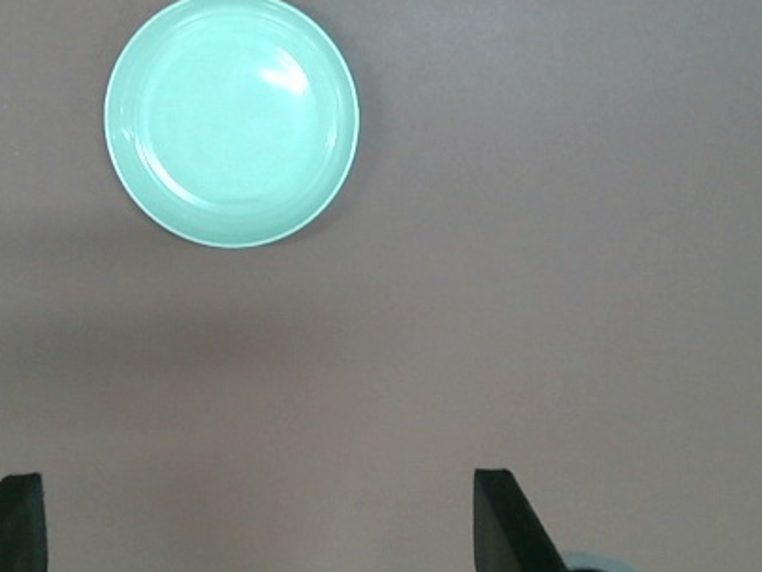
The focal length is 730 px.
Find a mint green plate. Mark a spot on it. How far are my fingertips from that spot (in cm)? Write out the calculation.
Where the fingertips would meet: pixel (259, 484), depth: about 16.4 cm
Mint green plate: pixel (232, 121), depth: about 59.0 cm
Forward = object depth - fingertip depth = 59.0 - 16.4 = 42.6 cm
Right of the fingertips: about -5.0 cm
Down from the fingertips: about -13.9 cm
Total distance = sqrt(forward^2 + right^2 + down^2) = sqrt(42.6^2 + (-5.0)^2 + (-13.9)^2) = 45.1 cm
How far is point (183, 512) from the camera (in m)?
0.642
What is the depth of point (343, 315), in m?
0.613
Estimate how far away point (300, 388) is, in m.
0.623
